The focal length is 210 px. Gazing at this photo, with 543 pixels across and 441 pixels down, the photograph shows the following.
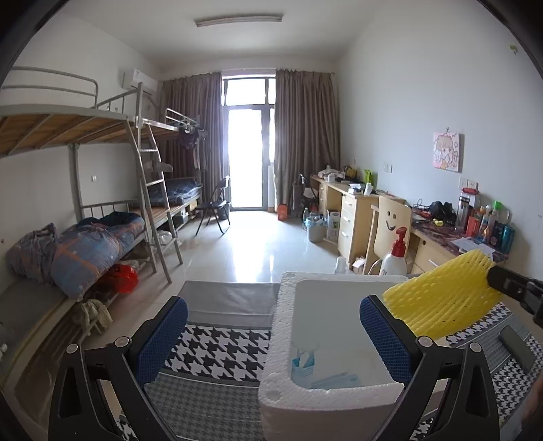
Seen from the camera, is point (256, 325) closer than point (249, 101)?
Yes

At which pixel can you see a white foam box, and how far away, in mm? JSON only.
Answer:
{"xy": [326, 397], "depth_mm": 108}

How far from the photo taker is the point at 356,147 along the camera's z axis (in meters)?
2.77

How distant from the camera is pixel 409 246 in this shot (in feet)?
3.36

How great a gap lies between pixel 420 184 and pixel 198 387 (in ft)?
6.66

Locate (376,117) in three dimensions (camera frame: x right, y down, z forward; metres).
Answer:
(1.285, -1.472, 2.061)

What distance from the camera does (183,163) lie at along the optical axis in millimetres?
3411

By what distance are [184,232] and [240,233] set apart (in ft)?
2.84

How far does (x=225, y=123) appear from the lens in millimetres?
3344

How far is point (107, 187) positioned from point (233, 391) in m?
2.95

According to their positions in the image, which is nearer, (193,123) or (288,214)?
(193,123)

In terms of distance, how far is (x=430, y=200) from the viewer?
138.0 centimetres

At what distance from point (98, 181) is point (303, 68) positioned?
378.6cm

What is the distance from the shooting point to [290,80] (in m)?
2.99

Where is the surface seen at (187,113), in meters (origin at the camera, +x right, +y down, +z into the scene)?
(-1.548, -2.225, 3.093)

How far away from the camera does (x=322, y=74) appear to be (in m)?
2.95

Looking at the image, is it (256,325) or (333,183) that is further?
(333,183)

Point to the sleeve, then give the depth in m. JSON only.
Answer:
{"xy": [445, 299], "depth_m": 0.122}

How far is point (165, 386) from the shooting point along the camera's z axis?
0.756 ft
